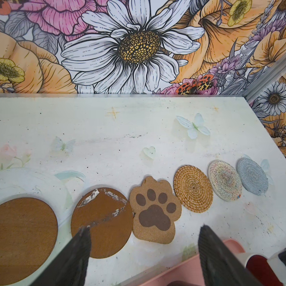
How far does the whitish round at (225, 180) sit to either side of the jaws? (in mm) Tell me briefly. 216 millimetres to the right.
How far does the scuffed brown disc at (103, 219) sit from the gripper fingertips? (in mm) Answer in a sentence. The gap is 231 millimetres.
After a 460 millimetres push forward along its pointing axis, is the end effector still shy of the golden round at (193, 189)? No
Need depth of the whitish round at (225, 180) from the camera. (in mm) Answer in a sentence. The whitish round at (225, 180) sits about 442 millimetres away.
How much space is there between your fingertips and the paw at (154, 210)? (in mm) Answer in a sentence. I'd put it at 261 millimetres.
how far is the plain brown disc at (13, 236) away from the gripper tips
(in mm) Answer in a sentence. I'd put it at 268 millimetres.
